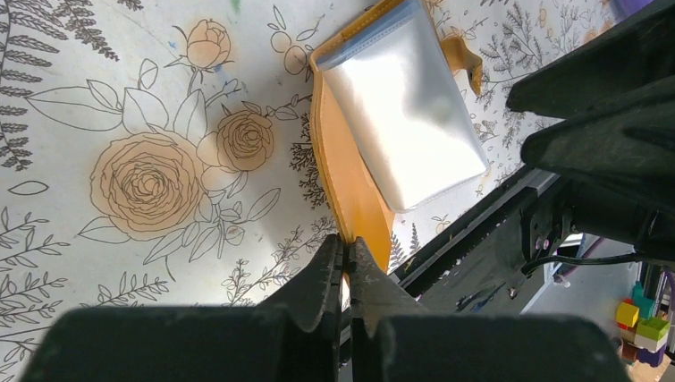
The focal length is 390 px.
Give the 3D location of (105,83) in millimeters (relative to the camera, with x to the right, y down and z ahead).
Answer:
(-77, -36, 131)

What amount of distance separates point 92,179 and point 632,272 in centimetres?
81.4

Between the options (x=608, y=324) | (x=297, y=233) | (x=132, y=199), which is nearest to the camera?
(x=132, y=199)

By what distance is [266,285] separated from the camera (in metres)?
0.19

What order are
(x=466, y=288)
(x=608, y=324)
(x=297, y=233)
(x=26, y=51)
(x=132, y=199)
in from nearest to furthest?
(x=26, y=51) → (x=132, y=199) → (x=297, y=233) → (x=466, y=288) → (x=608, y=324)

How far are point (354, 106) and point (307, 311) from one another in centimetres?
12.1

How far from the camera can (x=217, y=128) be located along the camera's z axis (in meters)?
0.16

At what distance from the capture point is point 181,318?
33mm

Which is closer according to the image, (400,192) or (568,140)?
(568,140)

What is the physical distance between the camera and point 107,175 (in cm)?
13.6

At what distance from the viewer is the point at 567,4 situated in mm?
317

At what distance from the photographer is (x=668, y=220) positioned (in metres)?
0.31

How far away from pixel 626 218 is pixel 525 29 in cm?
19.9

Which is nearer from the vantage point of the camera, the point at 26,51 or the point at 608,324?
the point at 26,51

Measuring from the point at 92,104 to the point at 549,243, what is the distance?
382 mm

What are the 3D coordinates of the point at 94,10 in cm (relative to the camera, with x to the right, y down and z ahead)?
(-7.8, -5.8, 12.5)

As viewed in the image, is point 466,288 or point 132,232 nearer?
point 132,232

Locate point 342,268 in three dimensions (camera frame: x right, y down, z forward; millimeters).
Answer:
(2, 23, 113)

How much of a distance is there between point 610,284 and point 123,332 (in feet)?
2.35

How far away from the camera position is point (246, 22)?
156mm

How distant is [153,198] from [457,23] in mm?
199

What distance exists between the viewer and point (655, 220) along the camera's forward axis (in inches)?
12.55

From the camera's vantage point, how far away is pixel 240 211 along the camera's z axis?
0.559 feet
